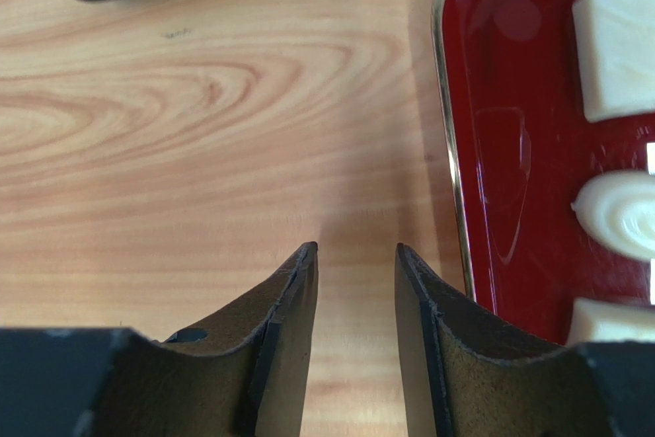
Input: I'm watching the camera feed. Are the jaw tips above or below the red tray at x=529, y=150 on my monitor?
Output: Below
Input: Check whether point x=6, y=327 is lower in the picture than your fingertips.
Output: Yes
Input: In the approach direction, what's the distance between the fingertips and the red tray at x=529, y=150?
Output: Approx. 0.021 m
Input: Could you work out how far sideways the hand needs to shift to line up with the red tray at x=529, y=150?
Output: 0.056 m right
